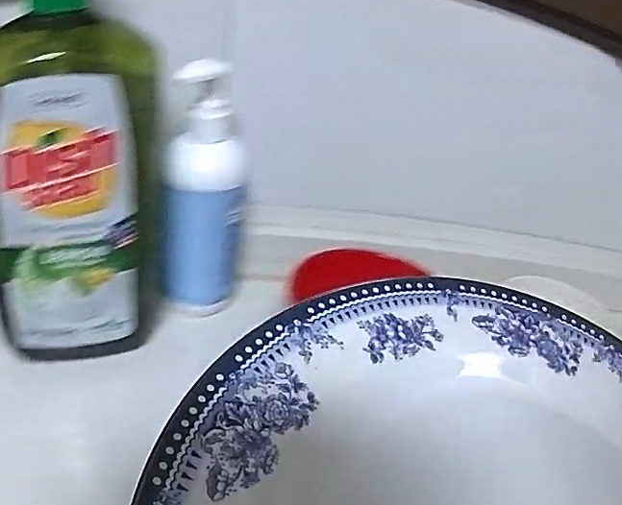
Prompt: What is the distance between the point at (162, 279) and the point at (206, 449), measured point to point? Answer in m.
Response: 0.301

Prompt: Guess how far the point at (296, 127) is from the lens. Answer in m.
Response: 0.441

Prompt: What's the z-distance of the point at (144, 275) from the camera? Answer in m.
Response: 0.365

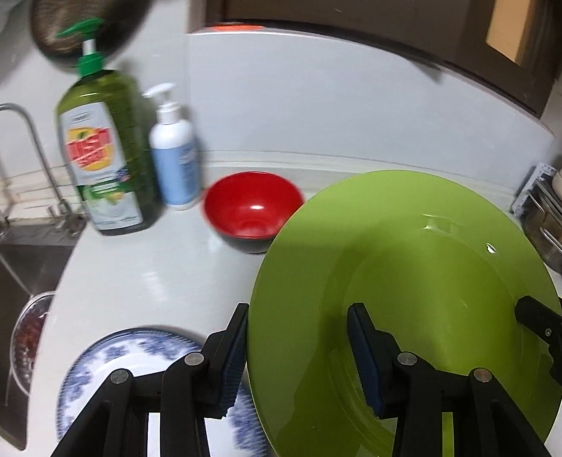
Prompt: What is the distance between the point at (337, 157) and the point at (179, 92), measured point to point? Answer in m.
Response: 0.266

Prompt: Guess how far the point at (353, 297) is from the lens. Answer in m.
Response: 0.129

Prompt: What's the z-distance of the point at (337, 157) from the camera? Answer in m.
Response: 0.411

